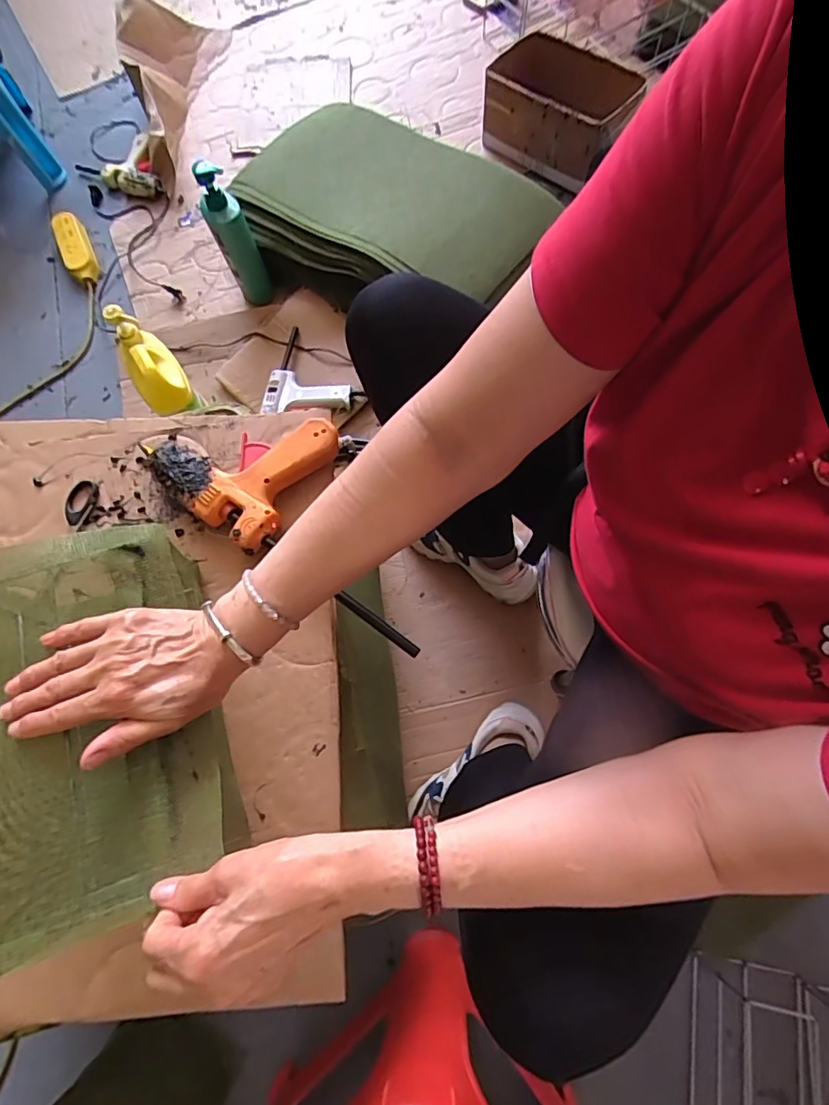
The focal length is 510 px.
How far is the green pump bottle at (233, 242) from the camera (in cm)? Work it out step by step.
Endpoints: (196, 161), (267, 304)
True size ≈ 29.4 cm
Size in pixels = √((267 - 196)² + (304 - 161)²) = 160 px
Depth = focal length · true size / size in pixels = 510 · 29.4 / 160 = 93.7 cm
